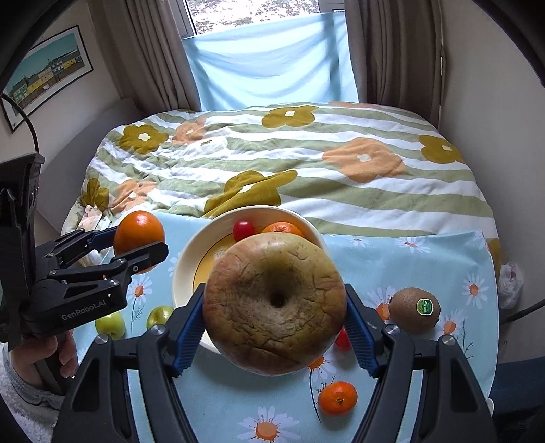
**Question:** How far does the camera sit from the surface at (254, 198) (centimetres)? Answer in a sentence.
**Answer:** Relative to the camera, the surface at (254, 198) sits at a depth of 60.8 centimetres.

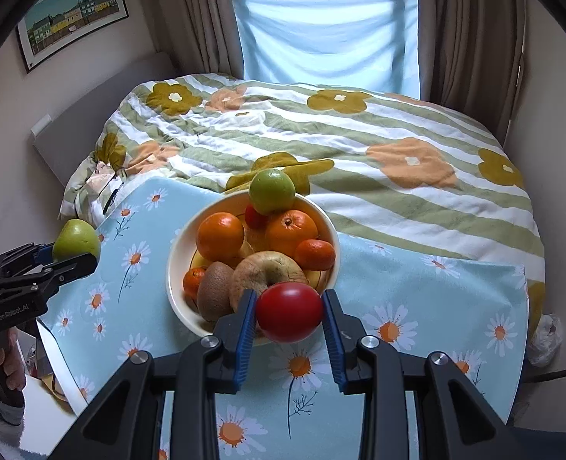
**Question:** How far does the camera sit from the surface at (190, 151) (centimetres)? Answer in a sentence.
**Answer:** Relative to the camera, the surface at (190, 151) sits at a depth of 86.7 centimetres.

